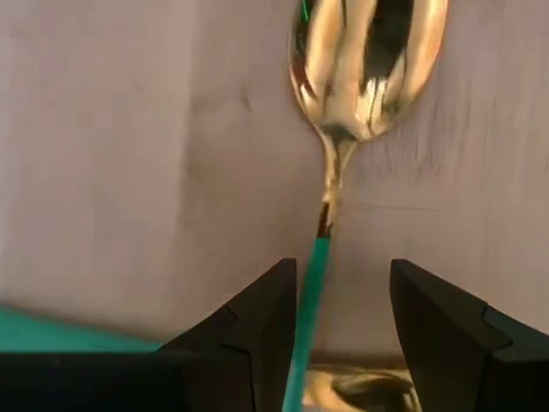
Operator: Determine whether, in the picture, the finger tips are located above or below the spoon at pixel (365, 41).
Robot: below
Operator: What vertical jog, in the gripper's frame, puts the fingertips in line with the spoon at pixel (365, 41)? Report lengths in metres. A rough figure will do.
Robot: up 0.06 metres
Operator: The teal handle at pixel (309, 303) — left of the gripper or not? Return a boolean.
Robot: true
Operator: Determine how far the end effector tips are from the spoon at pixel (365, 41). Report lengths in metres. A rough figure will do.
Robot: 0.07 metres
